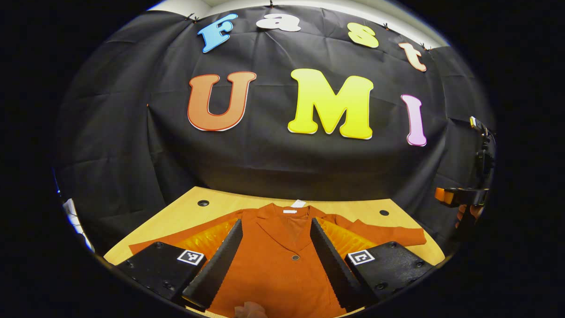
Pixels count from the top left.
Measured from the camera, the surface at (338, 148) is 56.5 centimeters away.
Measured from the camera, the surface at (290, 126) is 54.9 centimeters away.
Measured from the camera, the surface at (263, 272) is 26.3 centimeters away.
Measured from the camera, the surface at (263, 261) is 30.4 centimeters away.
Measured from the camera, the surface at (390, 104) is 51.1 centimeters away.
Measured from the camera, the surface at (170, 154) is 61.0 centimeters away.
